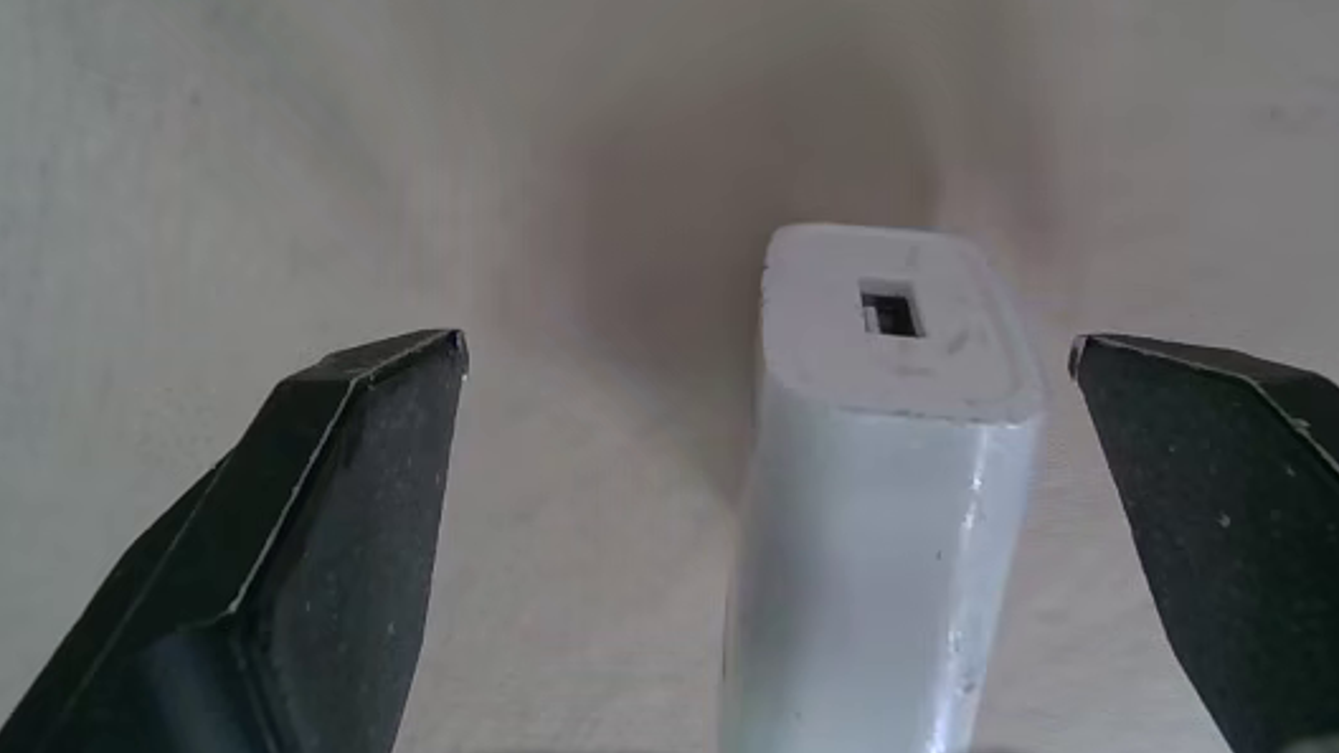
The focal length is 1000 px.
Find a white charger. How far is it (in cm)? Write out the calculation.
Pixel: (883, 495)
Endpoints: (741, 516), (1016, 545)
Apparent size = √((1016 − 741)² + (545 − 516)²) = 277 px
Real size ≈ 2.3 cm
Depth = focal length × real size ÷ apparent size = 1000 × 2.3 ÷ 277 = 8.3 cm
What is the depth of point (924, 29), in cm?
10.2
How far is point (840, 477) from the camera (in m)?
0.079
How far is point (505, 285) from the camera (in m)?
0.116
